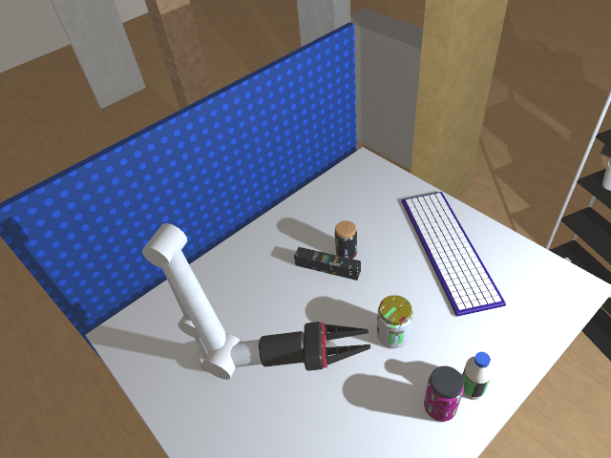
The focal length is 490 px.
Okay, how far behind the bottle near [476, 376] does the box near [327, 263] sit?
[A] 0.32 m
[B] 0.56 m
A
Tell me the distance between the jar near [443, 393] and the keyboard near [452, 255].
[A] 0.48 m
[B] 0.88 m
A
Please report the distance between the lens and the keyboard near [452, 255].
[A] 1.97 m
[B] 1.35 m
B
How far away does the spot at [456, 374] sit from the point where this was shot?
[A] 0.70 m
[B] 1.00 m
B
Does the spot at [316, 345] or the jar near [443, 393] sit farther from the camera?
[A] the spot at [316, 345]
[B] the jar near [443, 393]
B
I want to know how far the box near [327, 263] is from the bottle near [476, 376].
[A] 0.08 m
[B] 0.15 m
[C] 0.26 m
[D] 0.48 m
D
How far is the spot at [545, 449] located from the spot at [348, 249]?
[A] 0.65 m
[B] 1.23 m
B
